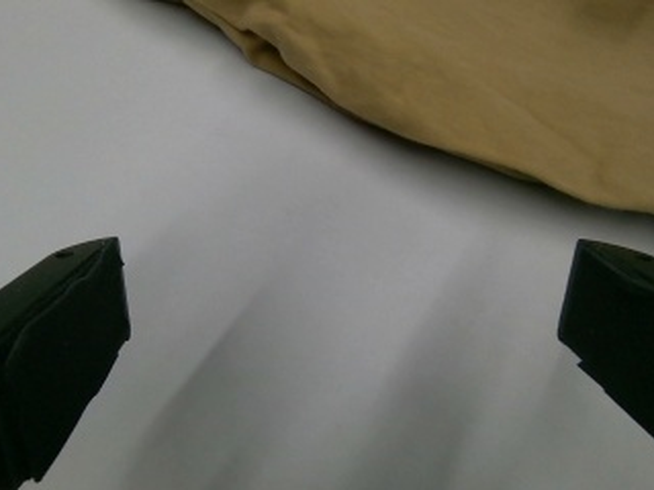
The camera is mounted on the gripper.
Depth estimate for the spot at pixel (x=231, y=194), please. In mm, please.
about 144 millimeters
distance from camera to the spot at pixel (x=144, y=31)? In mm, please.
about 179 millimeters
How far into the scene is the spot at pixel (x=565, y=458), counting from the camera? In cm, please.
about 11.4 centimeters
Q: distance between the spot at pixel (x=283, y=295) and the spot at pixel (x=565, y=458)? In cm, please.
about 8.5 centimeters
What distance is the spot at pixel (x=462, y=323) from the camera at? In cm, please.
about 12.9 centimeters
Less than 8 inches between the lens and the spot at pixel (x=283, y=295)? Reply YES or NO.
YES
